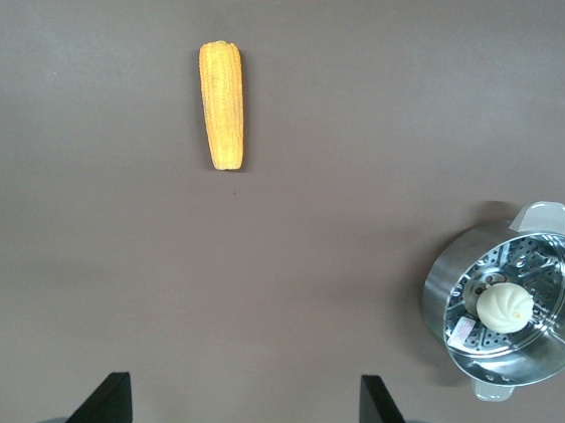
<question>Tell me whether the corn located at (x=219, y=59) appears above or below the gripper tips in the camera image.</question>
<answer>above</answer>
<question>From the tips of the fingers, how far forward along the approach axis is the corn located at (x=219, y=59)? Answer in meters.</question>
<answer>0.330 metres</answer>
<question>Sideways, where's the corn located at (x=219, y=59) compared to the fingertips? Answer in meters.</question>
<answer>0.052 metres left</answer>
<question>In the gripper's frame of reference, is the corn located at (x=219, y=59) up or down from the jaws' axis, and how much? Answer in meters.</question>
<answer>0.242 metres up</answer>
